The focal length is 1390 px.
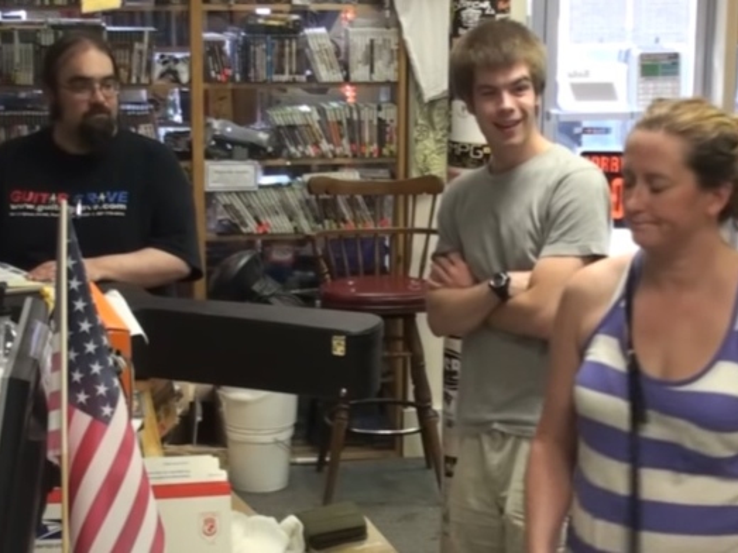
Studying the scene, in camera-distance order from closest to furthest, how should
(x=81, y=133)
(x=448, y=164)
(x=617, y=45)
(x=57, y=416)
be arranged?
(x=57, y=416), (x=81, y=133), (x=448, y=164), (x=617, y=45)

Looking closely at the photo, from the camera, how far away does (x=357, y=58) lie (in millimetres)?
4755

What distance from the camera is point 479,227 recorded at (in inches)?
97.6

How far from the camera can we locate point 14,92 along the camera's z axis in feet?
15.1

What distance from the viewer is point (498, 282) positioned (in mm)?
2386

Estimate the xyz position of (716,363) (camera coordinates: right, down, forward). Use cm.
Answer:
(44, 11, 177)

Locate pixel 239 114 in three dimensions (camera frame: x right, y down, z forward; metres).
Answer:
(-0.45, -0.56, 4.82)

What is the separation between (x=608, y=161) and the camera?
551 centimetres

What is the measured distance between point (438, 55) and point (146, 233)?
1.48 metres

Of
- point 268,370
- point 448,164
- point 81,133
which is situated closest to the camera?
point 268,370

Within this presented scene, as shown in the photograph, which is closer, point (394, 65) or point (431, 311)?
point (431, 311)

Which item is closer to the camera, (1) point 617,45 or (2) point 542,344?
(2) point 542,344

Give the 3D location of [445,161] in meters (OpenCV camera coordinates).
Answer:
(0.26, -0.39, 4.74)

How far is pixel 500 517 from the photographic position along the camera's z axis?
2.44 m

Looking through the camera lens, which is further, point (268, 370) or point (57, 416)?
point (268, 370)

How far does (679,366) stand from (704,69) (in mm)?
3948

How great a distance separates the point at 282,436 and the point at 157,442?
2121mm

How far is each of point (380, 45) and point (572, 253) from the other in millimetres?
2516

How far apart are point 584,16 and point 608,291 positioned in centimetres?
377

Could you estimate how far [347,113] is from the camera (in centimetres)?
480

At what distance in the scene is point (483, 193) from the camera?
8.10 ft

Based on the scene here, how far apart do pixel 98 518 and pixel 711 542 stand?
79 cm

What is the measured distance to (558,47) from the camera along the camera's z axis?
5485 mm
